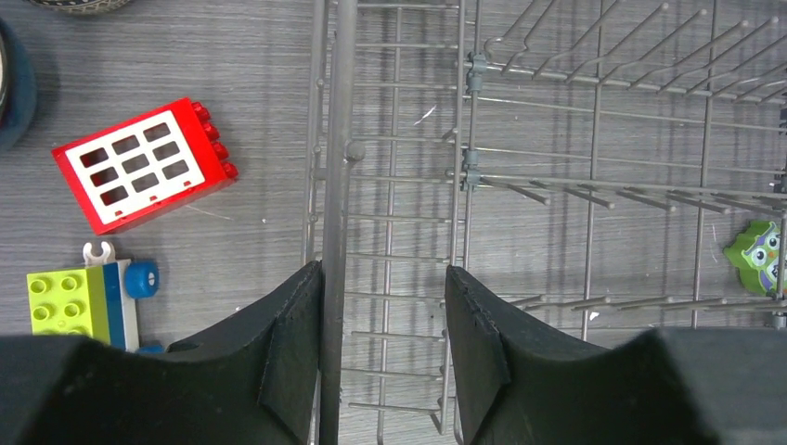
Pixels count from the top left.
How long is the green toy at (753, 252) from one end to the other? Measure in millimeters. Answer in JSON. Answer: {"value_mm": 68}
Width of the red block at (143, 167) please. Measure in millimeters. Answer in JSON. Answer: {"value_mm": 66}
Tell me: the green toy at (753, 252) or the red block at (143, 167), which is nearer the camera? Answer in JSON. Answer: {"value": "red block"}
